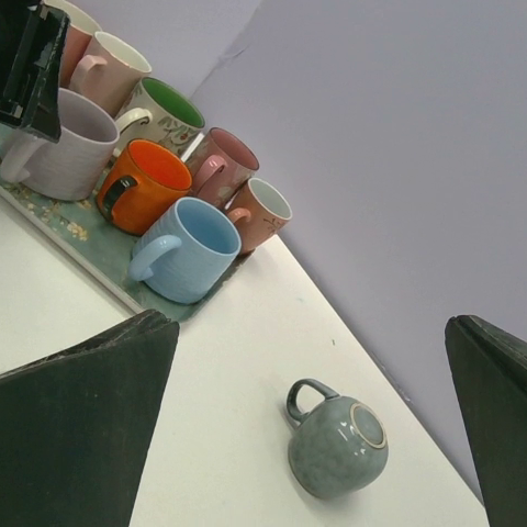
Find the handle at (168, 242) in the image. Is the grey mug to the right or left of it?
right

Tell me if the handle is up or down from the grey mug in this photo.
up

